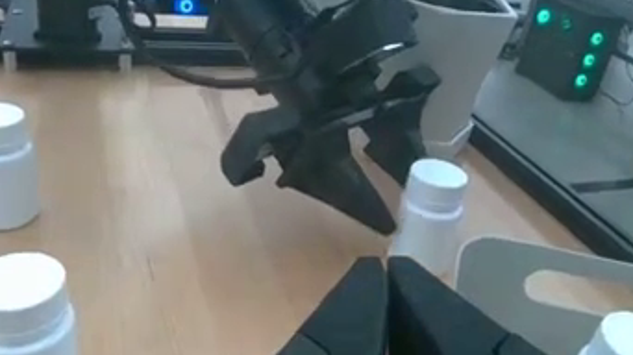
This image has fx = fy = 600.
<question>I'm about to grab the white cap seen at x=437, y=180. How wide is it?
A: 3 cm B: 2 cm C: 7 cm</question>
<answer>A</answer>
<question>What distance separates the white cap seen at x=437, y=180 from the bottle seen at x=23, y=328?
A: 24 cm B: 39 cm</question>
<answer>A</answer>
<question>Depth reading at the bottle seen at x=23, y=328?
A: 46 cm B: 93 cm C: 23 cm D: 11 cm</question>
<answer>C</answer>
